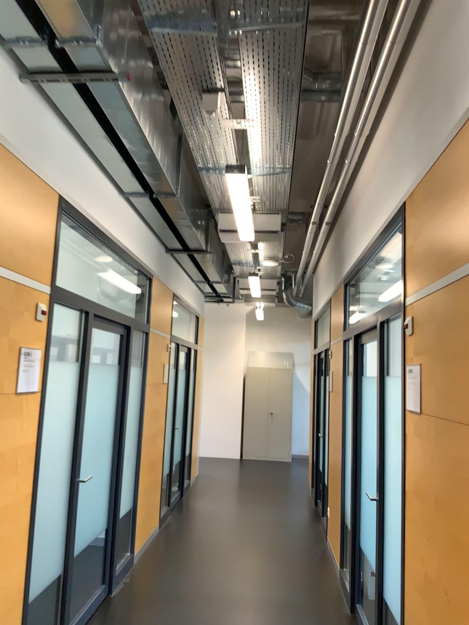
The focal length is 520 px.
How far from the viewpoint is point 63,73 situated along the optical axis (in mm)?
2330

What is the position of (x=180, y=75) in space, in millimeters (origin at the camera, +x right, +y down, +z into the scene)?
(-282, -1230, 2793)

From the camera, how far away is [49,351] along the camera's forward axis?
9.16 feet

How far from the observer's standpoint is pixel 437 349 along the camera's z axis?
2062 millimetres

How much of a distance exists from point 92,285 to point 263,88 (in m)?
1.62

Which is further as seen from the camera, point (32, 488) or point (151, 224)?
point (151, 224)

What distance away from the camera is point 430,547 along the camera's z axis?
196 cm

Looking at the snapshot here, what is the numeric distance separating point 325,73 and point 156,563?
13.9 ft

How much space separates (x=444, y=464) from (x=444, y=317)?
1.79 ft

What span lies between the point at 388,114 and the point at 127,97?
1.49 m

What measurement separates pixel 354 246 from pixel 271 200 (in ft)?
2.65

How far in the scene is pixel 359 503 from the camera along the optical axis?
388cm

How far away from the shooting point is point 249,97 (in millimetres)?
2883

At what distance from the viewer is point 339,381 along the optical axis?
450 cm

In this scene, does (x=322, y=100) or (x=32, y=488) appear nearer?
(x=32, y=488)

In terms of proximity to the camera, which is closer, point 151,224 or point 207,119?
point 207,119

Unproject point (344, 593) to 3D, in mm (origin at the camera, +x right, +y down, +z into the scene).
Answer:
(877, 2276, 4133)

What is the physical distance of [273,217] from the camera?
477 cm

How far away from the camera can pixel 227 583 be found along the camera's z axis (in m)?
4.24

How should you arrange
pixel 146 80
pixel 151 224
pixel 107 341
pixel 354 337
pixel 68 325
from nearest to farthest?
pixel 146 80 < pixel 68 325 < pixel 107 341 < pixel 354 337 < pixel 151 224

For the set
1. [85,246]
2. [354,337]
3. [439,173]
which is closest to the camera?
[439,173]

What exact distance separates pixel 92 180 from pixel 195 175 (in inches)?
44.8

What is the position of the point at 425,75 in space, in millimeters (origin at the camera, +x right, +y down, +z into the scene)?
(814, -978, 2221)
